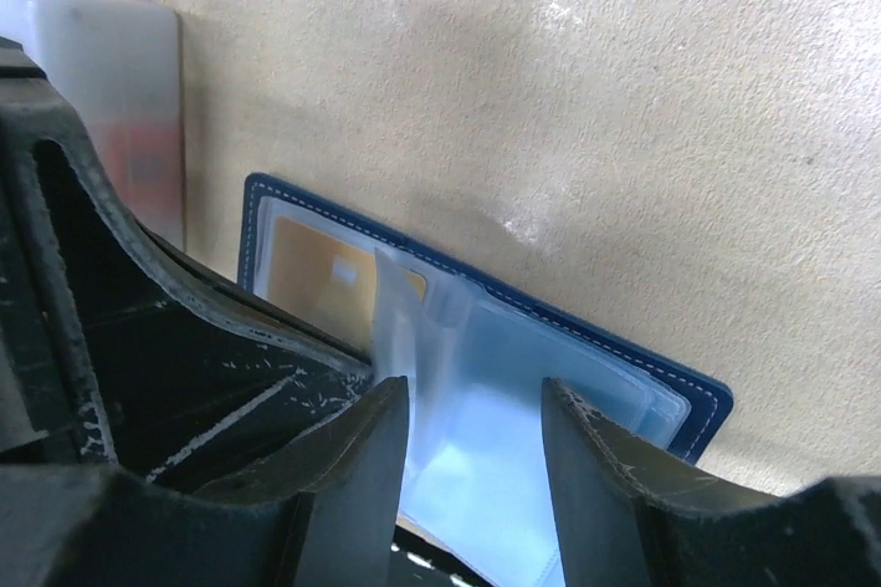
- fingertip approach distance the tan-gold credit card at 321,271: 0.049 meters
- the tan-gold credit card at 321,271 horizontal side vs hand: left
